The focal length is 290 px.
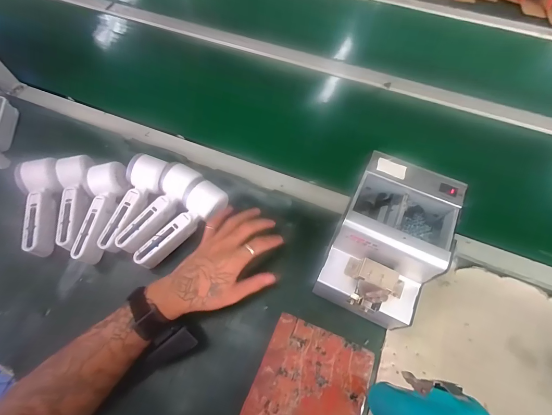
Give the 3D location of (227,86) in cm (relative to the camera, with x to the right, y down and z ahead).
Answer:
(-18.2, -45.3, 110.4)

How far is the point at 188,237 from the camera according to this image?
48.3 cm

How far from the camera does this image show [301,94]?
1290 mm

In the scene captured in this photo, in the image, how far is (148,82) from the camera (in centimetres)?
84.8

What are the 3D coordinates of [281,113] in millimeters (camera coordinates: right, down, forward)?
(26, -409, 1290)

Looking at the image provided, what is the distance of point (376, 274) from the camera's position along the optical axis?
1.168 ft

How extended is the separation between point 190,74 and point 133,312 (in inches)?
32.49

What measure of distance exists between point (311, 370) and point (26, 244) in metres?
0.441

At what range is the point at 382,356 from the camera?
0.406m

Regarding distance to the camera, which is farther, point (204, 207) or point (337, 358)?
point (204, 207)

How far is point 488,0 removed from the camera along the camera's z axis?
2.725 feet

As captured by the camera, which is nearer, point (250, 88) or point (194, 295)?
point (194, 295)

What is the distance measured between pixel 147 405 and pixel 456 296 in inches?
17.94

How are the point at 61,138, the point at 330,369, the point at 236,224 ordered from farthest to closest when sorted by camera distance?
the point at 61,138
the point at 236,224
the point at 330,369

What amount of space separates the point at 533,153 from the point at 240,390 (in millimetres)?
794

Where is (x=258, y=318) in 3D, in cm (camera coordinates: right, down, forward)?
(-2.6, 16.4, 43.6)

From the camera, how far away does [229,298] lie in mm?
404

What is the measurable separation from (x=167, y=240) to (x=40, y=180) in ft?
0.768

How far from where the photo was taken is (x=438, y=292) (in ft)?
1.473

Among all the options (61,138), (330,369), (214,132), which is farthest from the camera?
(214,132)

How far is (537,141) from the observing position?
2.212 ft

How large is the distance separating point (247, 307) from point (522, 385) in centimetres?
38.3

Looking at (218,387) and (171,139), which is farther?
(171,139)
